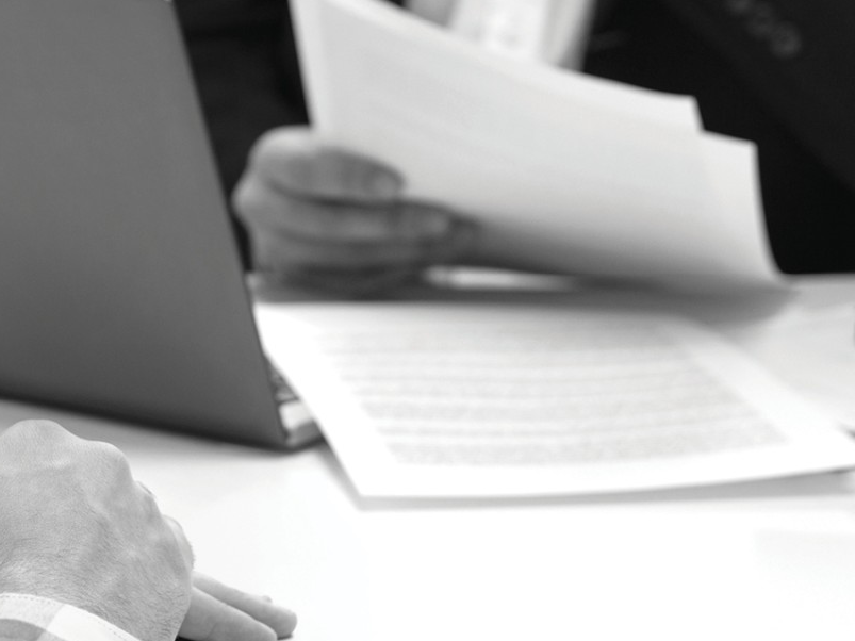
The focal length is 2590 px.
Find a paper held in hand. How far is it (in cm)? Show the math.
Position in the image: (529, 144)
Edge pixels: (296, 34), (778, 279)
Size in pixels = sqrt((778 - 296)^2 + (279 - 34)^2) = 541 px
Physical size: about 26.6 cm
Depth = focal length * physical size / size in pixels = 2590 * 26.6 / 541 = 127.3 cm
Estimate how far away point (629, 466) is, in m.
1.107
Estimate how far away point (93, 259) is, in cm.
112.6
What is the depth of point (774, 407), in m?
1.168
